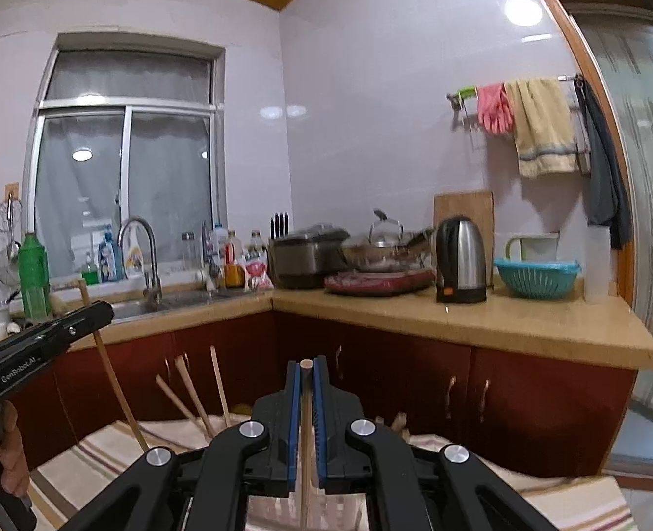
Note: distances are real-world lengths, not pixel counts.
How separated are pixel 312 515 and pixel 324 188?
1551 millimetres

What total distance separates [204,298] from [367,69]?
136.8 cm

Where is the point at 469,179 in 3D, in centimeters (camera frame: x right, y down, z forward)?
(56.1, -34.5, 105.9)

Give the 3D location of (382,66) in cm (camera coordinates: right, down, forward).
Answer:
(29.6, -99.9, 125.1)

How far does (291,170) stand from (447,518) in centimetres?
192.1

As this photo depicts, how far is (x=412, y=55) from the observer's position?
3.694 feet

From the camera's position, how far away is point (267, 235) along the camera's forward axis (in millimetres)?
1469

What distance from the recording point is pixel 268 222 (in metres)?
1.735

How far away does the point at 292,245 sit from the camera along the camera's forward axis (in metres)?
1.164

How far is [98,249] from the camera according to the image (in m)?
1.087

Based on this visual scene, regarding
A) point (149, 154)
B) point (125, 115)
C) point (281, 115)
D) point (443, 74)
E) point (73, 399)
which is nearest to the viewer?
point (73, 399)

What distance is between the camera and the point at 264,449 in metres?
0.069

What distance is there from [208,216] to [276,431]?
175.7 centimetres

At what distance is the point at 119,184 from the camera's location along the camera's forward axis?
125.5 centimetres

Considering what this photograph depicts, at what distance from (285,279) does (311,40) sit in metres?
1.589

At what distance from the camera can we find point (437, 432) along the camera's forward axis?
1.993 feet

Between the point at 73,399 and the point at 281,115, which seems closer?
the point at 73,399

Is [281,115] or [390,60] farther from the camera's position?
[281,115]

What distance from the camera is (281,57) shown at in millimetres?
1800

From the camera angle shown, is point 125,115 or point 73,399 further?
point 125,115

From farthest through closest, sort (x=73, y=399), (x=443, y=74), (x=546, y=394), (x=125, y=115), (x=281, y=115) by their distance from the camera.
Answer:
(x=281, y=115)
(x=125, y=115)
(x=443, y=74)
(x=73, y=399)
(x=546, y=394)

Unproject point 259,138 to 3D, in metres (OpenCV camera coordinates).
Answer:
(-0.395, -0.783, 1.698)

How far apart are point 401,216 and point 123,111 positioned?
61.44 inches
